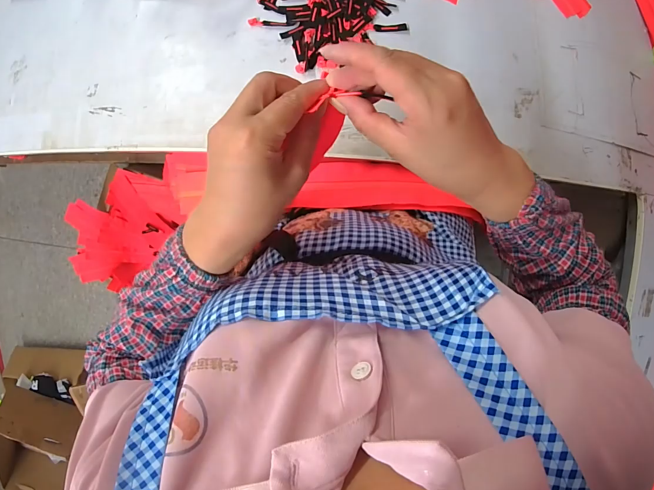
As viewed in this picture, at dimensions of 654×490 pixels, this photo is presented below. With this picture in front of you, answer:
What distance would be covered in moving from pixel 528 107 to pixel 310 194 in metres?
0.360

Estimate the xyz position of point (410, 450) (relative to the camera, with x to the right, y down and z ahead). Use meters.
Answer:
(0.034, 0.083, 0.126)

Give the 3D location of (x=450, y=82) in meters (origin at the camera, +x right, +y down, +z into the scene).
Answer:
(0.071, -0.091, 0.182)

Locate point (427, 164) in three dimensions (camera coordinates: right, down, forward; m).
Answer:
(0.063, -0.050, 0.216)

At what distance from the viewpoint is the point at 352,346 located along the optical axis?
20.8cm

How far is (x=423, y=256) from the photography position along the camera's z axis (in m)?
0.387

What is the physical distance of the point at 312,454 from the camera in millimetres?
138

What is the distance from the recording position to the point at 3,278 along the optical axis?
1162mm

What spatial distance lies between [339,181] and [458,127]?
300mm

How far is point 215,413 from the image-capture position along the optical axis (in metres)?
0.175

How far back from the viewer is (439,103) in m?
0.181

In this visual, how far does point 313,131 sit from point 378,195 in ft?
0.785

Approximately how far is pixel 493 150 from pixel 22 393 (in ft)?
4.823

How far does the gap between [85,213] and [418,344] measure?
41.35 inches

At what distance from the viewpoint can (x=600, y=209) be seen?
1041mm

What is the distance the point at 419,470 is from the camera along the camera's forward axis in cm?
12.4

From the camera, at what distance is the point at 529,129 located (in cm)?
46.4
